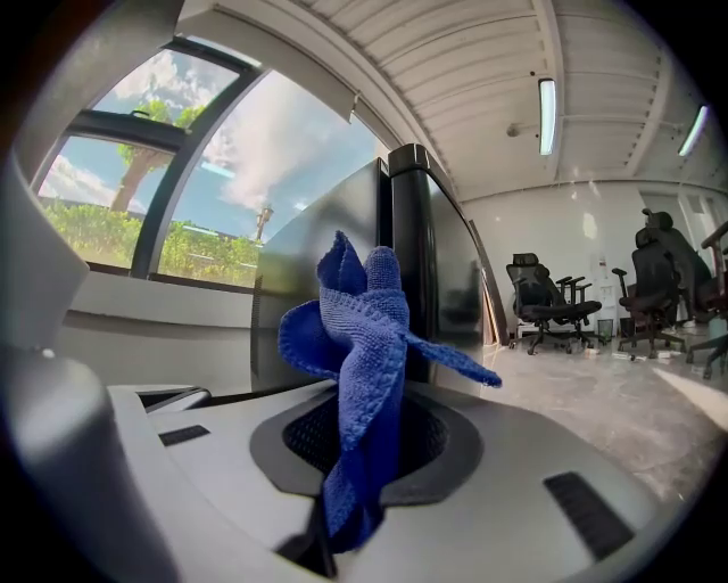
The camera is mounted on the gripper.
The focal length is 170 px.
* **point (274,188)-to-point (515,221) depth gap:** 149.5 cm
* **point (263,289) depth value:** 27.3 cm
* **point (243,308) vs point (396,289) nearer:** point (396,289)
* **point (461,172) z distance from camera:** 246.1 cm
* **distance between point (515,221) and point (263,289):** 374.0 cm
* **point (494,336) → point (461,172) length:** 276.7 cm
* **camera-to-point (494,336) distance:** 195.7 cm
